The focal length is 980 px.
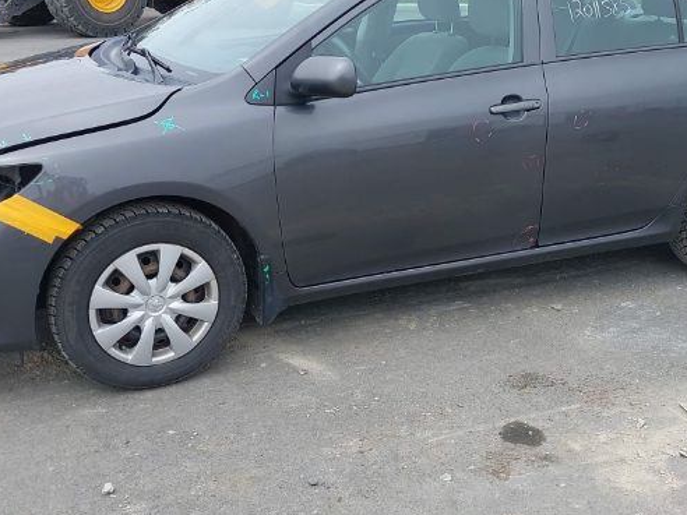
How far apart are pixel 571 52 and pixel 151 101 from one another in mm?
1851

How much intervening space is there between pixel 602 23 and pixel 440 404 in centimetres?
193

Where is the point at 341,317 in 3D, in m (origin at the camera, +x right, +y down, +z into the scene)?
(-0.01, 0.27, 4.42)

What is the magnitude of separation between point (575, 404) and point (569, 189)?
105 cm

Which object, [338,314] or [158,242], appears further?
[338,314]

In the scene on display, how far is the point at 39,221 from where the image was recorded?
11.2 feet

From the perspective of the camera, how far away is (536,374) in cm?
388

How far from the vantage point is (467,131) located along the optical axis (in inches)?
157

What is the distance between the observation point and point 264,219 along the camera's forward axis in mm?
3757

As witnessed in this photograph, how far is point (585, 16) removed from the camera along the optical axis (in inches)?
170

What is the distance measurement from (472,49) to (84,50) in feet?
6.08

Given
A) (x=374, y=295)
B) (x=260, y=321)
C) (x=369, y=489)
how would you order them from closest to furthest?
1. (x=369, y=489)
2. (x=260, y=321)
3. (x=374, y=295)

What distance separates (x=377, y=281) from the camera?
4073 millimetres

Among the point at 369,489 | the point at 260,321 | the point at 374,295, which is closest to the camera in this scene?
the point at 369,489

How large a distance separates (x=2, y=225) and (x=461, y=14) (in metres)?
2.07

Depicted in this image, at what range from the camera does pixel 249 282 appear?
3967 millimetres

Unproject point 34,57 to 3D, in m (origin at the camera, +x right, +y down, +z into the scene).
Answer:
(-1.51, -0.97, 4.76)

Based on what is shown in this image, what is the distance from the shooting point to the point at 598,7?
435 centimetres

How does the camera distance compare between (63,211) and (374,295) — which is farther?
(374,295)

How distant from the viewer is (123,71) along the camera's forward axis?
405cm

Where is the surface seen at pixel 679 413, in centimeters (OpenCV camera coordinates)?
(123, 57, 360)

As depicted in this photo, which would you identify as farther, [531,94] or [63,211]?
[531,94]

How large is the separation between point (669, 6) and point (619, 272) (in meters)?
1.35
